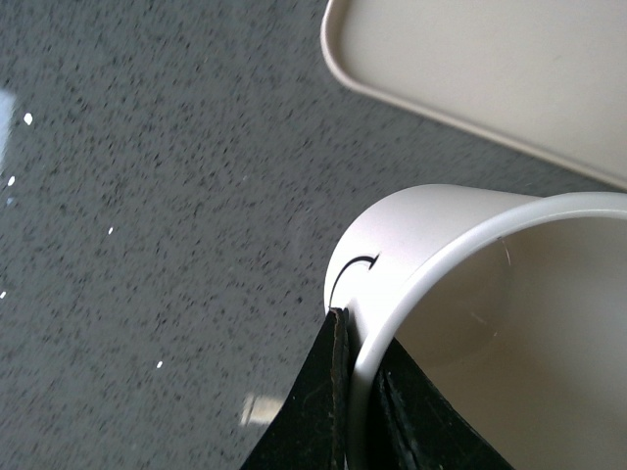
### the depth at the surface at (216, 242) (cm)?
23.7

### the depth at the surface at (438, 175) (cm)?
24.6

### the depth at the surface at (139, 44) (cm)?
22.6

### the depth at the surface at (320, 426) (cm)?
6.2

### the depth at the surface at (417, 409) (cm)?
6.6

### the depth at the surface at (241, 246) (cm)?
23.8

